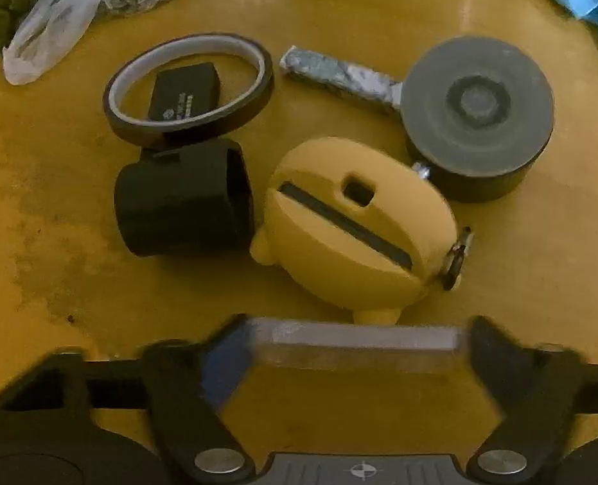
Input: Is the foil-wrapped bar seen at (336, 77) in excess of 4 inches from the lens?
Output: yes
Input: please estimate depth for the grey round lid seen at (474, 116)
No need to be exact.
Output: Depth: 16 centimetres.
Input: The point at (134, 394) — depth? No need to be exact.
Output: The point at (134, 394) sits about 9 centimetres away.
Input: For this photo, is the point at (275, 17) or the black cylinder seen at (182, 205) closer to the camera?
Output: The nearer one is the black cylinder seen at (182, 205).
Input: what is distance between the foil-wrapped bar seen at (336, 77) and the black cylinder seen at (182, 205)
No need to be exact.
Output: Roughly 10 centimetres.
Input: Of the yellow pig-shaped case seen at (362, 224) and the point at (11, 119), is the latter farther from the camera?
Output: yes
